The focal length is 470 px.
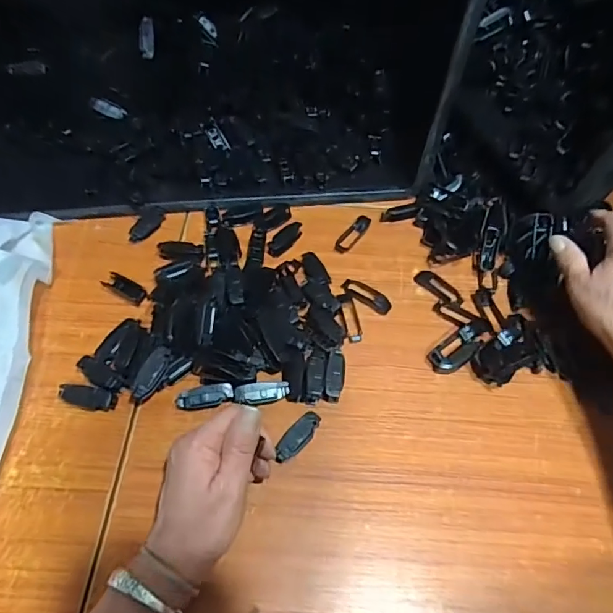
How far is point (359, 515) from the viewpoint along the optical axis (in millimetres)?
381

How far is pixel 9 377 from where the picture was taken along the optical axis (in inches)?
16.39

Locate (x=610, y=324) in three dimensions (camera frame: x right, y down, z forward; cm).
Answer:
(24.7, 1.4, 38.0)

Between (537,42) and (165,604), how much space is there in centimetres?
71.1

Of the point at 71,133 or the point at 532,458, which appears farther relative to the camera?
the point at 71,133

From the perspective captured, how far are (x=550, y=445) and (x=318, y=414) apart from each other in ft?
0.68

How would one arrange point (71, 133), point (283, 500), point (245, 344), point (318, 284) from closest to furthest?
point (283, 500), point (245, 344), point (318, 284), point (71, 133)

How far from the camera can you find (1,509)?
374mm

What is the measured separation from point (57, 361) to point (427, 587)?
0.38 meters

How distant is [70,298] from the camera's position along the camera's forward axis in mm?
487

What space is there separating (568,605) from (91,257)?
21.05 inches

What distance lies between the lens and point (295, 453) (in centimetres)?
40.1

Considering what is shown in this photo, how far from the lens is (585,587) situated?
355 millimetres

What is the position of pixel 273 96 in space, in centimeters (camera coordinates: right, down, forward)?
(-4.2, -26.7, 59.3)

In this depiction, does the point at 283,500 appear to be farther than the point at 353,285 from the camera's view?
No

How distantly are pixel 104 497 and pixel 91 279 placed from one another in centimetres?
22.7

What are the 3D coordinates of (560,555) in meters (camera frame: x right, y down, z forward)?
(0.198, 0.195, 0.366)

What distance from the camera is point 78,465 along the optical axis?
0.39 metres

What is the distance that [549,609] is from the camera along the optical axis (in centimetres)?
34.6

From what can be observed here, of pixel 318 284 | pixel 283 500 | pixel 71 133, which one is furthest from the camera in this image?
pixel 71 133

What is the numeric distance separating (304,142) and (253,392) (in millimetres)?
324

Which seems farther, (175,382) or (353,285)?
(353,285)

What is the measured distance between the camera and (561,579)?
1.170 ft
